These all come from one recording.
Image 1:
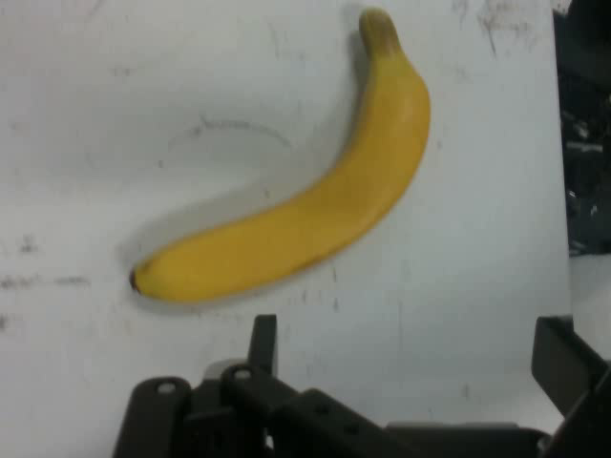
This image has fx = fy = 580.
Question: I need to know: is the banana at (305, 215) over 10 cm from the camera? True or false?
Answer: true

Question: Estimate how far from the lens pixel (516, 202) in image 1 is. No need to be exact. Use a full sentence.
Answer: The scene depth at pixel (516, 202) in image 1 is 33 cm.

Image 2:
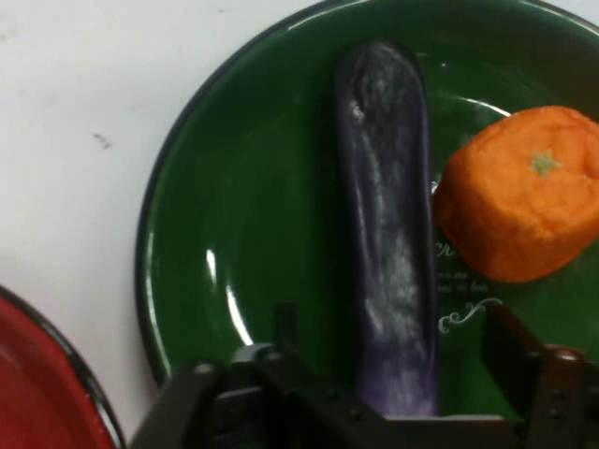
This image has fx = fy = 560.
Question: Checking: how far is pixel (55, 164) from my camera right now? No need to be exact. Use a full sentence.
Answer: The picture puts pixel (55, 164) at a depth of 27 cm.

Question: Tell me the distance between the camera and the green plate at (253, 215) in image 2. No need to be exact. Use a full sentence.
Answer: The depth of the green plate at (253, 215) in image 2 is 25 cm.

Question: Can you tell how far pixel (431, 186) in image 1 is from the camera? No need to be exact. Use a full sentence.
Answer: The distance between the camera and pixel (431, 186) in image 1 comes out to 32 cm.

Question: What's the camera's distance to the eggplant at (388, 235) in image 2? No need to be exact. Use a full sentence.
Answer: Seen from the camera, the eggplant at (388, 235) in image 2 lies at a depth of 22 cm.

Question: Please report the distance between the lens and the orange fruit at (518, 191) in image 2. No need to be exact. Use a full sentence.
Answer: The camera sees the orange fruit at (518, 191) in image 2 at a depth of 20 cm.

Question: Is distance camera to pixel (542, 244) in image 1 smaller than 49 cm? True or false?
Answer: true

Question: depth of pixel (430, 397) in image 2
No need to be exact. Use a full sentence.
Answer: Relative to the camera, pixel (430, 397) in image 2 sits at a depth of 20 cm.

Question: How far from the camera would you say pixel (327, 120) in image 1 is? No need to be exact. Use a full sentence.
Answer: The estimated depth of pixel (327, 120) in image 1 from the camera is 32 cm.

